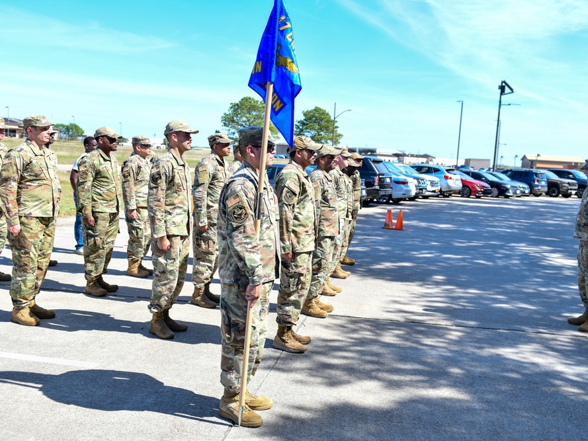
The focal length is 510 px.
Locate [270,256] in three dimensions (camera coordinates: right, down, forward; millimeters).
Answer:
(-177, 271, 3838)

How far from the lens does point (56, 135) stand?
21.3ft

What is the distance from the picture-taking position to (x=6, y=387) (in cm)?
411

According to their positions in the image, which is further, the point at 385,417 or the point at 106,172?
the point at 106,172

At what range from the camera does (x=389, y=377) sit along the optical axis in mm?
4611

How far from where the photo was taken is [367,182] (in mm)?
19982

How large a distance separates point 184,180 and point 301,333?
2.14 m

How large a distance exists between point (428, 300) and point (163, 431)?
4.69 meters

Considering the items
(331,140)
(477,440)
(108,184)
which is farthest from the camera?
(331,140)

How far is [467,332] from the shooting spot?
19.5 ft

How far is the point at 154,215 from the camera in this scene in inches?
210

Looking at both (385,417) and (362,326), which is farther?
(362,326)

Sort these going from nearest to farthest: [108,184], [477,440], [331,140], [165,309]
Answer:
[477,440] < [165,309] < [108,184] < [331,140]

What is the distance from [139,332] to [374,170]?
51.2 feet

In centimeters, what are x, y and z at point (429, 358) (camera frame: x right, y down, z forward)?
(135, 137, 510)

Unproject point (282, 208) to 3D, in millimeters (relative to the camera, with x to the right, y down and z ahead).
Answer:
(-118, -119, 5119)

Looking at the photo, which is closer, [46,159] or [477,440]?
[477,440]

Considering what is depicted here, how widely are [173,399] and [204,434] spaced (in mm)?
596

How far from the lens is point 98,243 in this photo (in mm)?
6880

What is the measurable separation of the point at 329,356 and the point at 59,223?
33.9ft

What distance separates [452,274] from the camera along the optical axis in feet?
29.5

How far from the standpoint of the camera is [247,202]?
367 centimetres

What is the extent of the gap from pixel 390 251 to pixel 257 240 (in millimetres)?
7820
